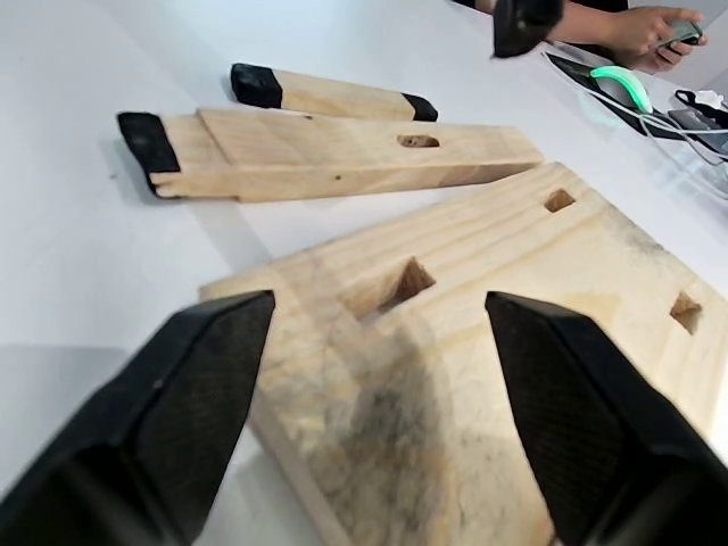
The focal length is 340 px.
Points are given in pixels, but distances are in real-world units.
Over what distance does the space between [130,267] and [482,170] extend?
188mm

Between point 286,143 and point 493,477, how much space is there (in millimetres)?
143

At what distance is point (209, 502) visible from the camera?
2.76 inches

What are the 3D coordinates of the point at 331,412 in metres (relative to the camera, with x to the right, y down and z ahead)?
(-0.010, 0.031, 0.088)

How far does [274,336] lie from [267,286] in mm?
18

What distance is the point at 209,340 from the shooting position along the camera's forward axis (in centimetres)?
6.6

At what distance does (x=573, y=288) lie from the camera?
15.0 cm

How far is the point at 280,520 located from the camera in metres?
0.088

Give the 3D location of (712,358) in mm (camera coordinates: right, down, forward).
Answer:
(157, 32, 156)

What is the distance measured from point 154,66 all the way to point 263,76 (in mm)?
54

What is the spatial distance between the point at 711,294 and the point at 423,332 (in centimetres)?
18.8

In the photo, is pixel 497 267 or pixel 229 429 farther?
pixel 497 267

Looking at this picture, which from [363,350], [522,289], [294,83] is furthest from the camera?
[294,83]

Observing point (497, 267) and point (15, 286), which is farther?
point (497, 267)

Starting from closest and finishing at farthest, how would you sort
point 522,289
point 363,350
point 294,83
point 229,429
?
1. point 229,429
2. point 363,350
3. point 522,289
4. point 294,83

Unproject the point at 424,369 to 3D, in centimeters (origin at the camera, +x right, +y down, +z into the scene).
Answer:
(1.7, 2.4, 10.3)

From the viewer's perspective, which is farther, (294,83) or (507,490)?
(294,83)

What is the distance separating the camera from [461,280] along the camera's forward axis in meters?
0.131

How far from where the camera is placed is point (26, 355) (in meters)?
0.087

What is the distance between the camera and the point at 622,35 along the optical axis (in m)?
0.653

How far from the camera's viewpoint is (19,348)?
0.087 m

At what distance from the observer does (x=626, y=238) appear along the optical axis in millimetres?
194

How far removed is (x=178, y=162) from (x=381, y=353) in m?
0.098
